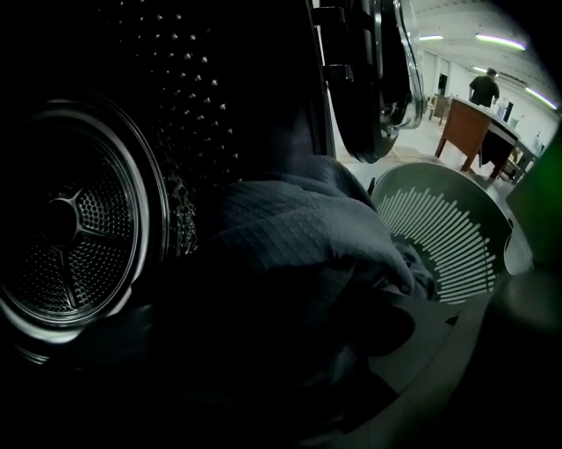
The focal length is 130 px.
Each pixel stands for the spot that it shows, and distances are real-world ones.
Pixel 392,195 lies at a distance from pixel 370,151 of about 9.9 centimeters.
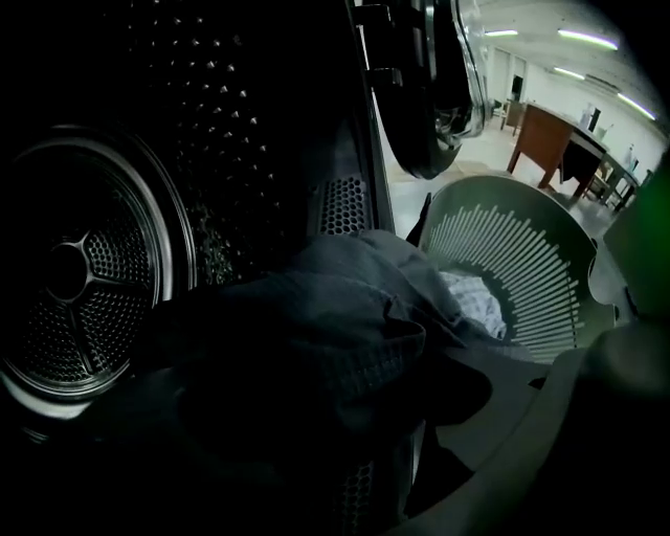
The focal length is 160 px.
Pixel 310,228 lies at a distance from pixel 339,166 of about 6.7 centimeters.
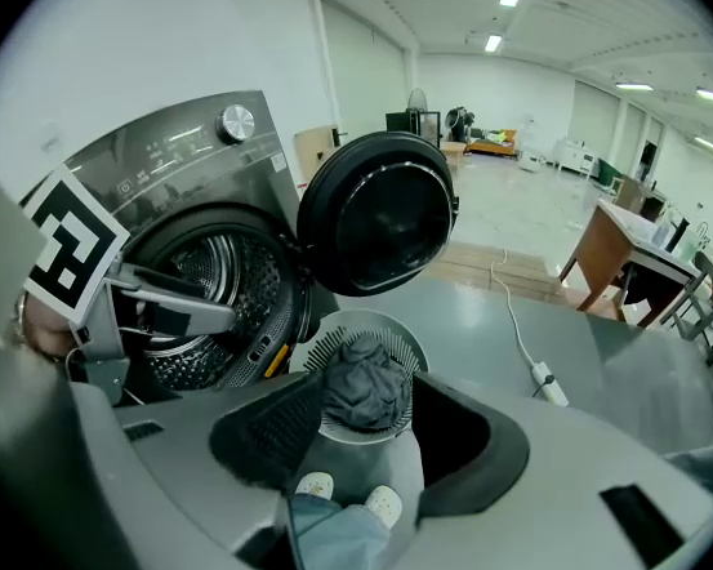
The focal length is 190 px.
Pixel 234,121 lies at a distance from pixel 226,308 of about 29.9 centimeters.
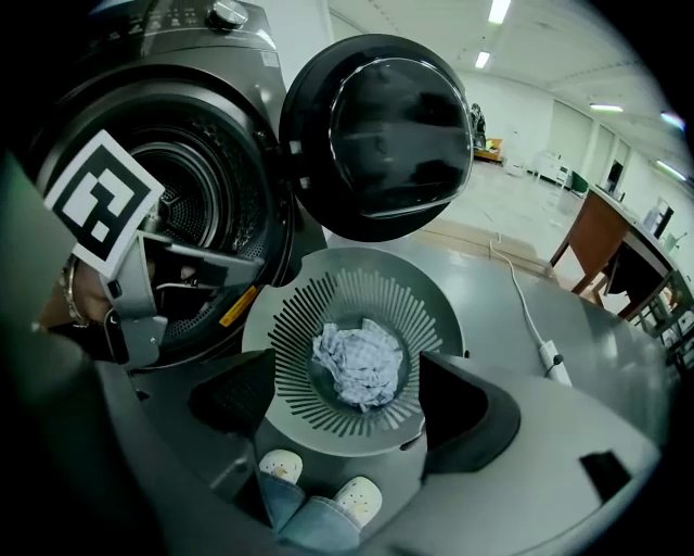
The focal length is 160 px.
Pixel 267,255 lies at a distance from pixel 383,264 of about 24.9 centimeters.
